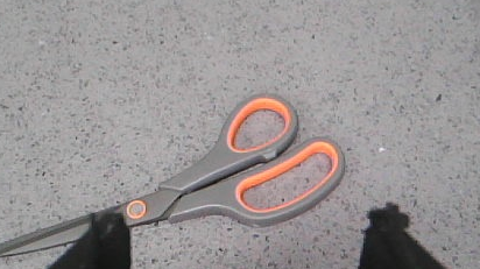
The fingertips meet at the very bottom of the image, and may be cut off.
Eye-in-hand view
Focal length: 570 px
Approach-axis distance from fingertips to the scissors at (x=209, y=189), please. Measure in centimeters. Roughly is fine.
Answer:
19 centimeters.
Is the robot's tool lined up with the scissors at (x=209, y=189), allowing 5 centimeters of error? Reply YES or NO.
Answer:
NO.
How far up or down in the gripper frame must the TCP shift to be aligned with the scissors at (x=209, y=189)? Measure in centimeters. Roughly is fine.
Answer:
9 centimeters down.
